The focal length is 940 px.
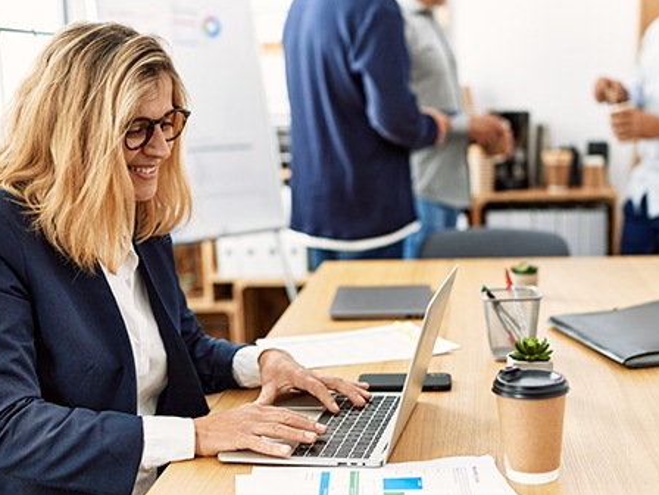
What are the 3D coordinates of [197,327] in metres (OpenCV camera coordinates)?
(-0.25, 0.15, 1.79)

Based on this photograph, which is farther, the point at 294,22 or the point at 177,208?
the point at 294,22

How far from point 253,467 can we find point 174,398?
408 mm

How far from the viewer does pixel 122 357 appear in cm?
141

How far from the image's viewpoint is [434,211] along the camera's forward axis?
10.8 feet

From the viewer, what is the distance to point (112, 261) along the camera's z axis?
4.66 feet

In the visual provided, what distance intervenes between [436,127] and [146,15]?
99 centimetres

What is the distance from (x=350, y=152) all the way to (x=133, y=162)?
4.60 ft

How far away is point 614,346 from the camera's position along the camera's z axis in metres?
1.67

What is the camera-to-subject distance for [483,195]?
4.21m

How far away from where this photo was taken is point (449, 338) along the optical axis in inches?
73.6

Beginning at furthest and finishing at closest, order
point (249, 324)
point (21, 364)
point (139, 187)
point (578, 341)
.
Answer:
point (249, 324) > point (578, 341) > point (139, 187) > point (21, 364)

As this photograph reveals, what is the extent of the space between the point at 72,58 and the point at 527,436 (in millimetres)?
817

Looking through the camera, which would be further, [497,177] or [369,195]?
[497,177]

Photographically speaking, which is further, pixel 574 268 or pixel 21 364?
pixel 574 268

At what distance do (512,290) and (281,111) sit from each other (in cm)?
305

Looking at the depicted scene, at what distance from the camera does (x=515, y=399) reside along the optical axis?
1.12 metres

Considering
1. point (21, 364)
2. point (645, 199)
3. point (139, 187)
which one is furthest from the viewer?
point (645, 199)

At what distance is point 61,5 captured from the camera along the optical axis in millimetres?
3183

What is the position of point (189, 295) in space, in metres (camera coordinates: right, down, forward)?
(-0.63, 0.21, 4.22)

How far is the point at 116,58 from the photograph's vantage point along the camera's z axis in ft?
4.46

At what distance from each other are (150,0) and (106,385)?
1.89 meters

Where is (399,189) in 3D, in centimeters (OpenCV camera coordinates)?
(22, -18, 289)
